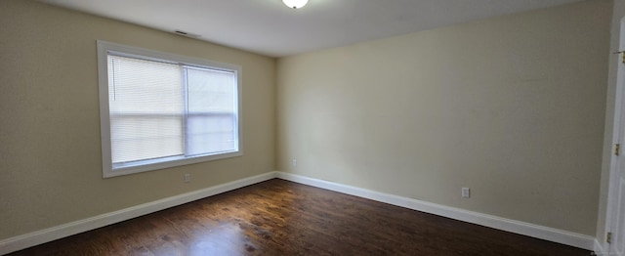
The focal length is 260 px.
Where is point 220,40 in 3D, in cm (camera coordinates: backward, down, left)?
(-378, -127, 134)

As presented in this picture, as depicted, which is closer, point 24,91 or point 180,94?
point 24,91

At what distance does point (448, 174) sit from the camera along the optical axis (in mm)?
3197

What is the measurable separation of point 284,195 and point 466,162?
2.51m

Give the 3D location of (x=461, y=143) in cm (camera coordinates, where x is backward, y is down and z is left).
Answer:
(-309, 18, -176)

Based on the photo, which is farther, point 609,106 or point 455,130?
point 455,130

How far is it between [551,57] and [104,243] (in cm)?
474

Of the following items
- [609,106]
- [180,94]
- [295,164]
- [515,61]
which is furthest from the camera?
[295,164]

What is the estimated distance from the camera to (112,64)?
9.81 ft

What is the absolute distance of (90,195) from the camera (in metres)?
2.85

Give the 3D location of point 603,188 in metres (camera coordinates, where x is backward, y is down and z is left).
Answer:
(-2.32, 0.53, -2.58)

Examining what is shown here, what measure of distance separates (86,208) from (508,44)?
4841 mm

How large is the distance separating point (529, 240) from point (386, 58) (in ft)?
8.52

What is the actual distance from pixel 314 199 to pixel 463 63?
8.61ft

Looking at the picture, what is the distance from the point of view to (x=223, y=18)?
2.88 meters

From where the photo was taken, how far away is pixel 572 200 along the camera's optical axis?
2.50 meters

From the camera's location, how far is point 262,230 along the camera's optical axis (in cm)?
285

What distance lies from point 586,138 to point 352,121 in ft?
8.25

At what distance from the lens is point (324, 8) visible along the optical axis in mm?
2639

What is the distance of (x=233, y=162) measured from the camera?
436 cm

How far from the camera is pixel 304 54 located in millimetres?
4562

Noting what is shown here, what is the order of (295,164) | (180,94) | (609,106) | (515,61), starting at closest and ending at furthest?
(609,106) → (515,61) → (180,94) → (295,164)

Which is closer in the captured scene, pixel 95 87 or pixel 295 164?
pixel 95 87
